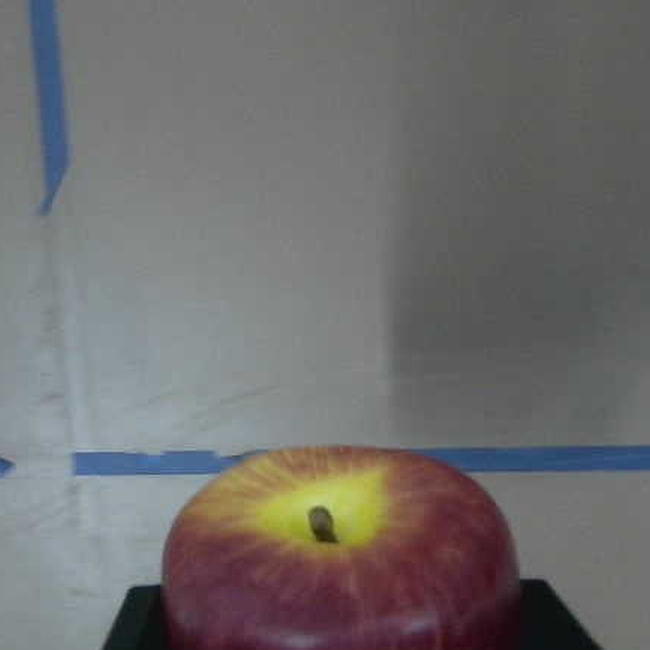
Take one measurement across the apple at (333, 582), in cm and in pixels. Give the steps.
True size ≈ 7.0 cm
Edge pixels: (162, 582), (518, 582)
Apparent size = 518 - 162 = 356 px
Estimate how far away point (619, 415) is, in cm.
25.3
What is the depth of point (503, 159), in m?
0.236
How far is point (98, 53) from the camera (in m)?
0.240
